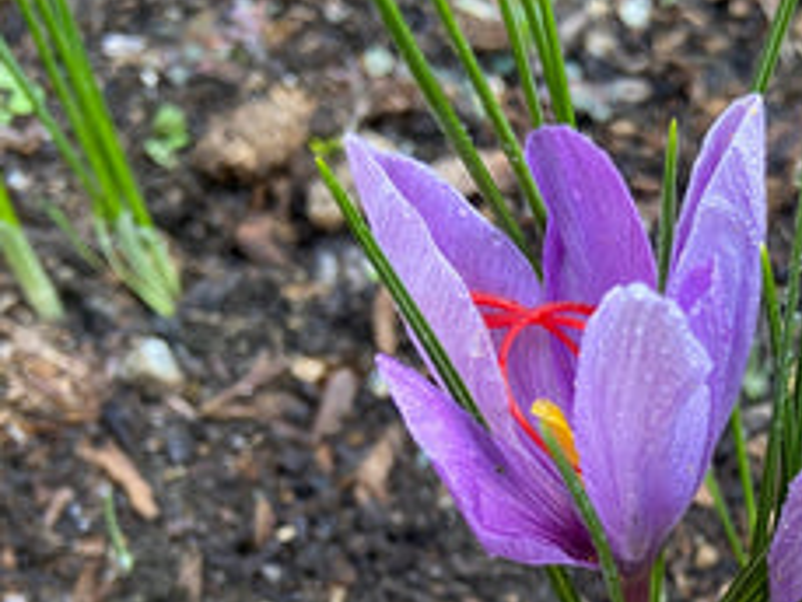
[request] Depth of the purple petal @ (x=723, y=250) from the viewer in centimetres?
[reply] about 28.3 cm
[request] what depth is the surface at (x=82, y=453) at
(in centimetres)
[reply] about 42.2 cm
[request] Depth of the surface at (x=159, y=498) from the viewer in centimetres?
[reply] about 41.9 cm
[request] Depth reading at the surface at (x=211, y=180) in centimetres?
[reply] about 44.8 cm
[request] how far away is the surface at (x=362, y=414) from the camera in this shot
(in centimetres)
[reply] about 43.2 cm
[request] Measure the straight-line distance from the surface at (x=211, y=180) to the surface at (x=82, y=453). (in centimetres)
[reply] about 5.7 cm
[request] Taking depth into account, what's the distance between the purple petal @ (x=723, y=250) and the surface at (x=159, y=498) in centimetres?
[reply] about 16.4 cm
